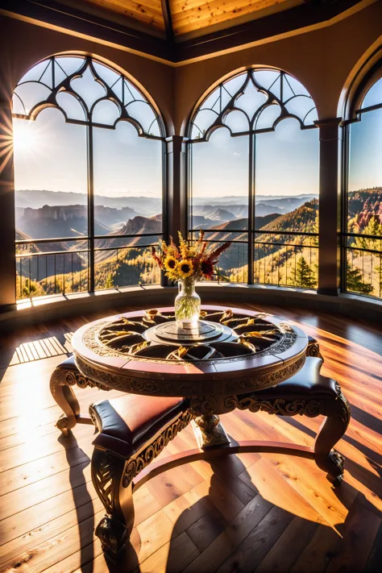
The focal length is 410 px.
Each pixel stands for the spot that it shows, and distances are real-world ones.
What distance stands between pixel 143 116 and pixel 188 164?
927 millimetres

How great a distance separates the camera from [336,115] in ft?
16.4

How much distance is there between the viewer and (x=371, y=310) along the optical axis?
478 centimetres

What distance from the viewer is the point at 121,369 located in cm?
177

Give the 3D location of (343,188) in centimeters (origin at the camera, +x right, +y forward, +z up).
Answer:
(195, 526, 125)

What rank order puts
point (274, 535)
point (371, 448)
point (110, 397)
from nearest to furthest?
point (274, 535) → point (371, 448) → point (110, 397)

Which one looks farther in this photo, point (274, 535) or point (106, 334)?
point (106, 334)

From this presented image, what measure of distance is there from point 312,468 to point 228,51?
5.27 m

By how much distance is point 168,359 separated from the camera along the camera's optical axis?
188 centimetres

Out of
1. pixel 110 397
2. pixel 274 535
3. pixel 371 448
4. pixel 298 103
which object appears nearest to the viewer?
pixel 274 535

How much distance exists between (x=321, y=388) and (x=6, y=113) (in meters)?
4.29

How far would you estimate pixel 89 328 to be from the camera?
239cm

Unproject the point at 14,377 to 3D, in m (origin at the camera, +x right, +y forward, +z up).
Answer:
(-1.35, 3.17, -0.70)

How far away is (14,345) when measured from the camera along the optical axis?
395 cm

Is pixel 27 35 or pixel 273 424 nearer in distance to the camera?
pixel 273 424

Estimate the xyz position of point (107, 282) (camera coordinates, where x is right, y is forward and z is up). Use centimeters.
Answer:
(-117, 579, 6)

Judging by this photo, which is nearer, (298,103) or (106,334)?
(106,334)

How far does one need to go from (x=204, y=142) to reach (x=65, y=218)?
2.29 metres

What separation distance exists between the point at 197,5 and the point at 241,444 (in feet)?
17.6

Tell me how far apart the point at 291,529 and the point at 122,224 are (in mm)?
5165

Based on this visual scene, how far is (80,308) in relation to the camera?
5.16 meters

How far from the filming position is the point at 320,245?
5.29 m

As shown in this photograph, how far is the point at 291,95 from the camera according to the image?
213 inches
